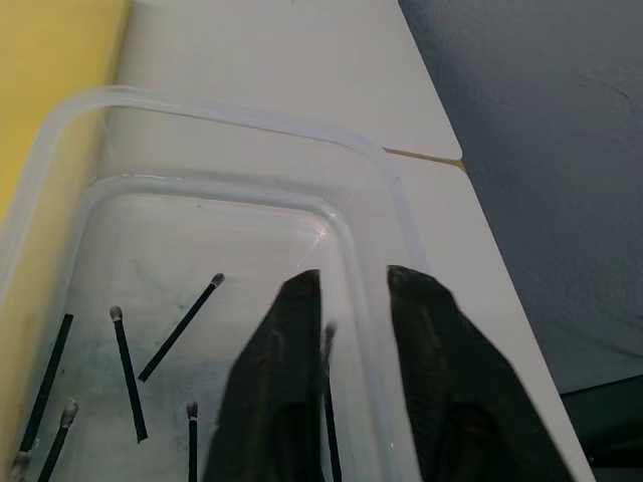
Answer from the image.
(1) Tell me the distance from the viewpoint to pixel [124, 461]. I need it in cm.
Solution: It's 12.9cm away.
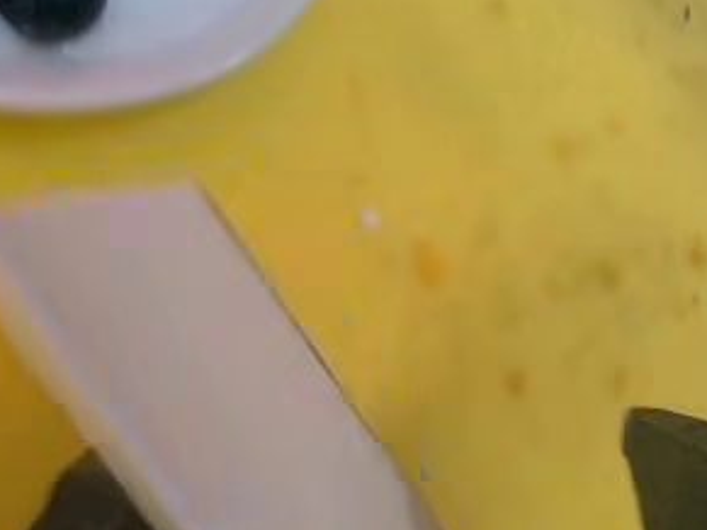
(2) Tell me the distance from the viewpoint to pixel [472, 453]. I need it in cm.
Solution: It's 12.7cm away.
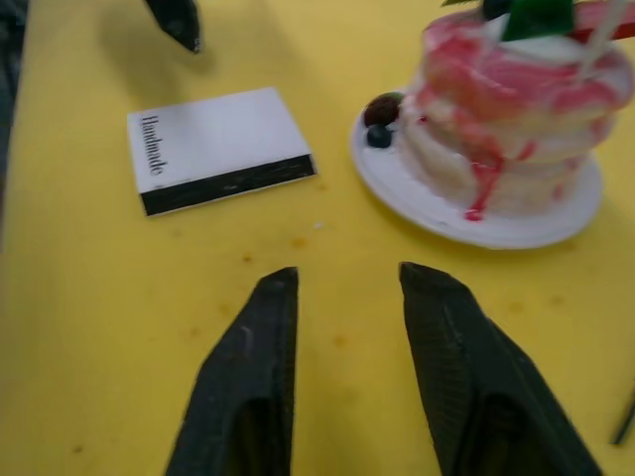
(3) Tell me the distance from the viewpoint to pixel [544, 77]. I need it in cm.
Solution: It's 13.0cm away.
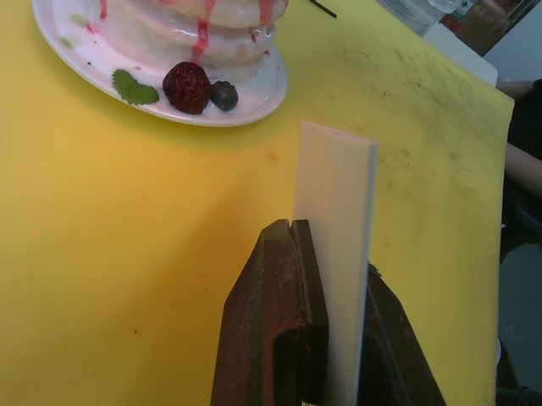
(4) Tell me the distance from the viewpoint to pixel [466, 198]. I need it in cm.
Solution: It's 21.5cm away.
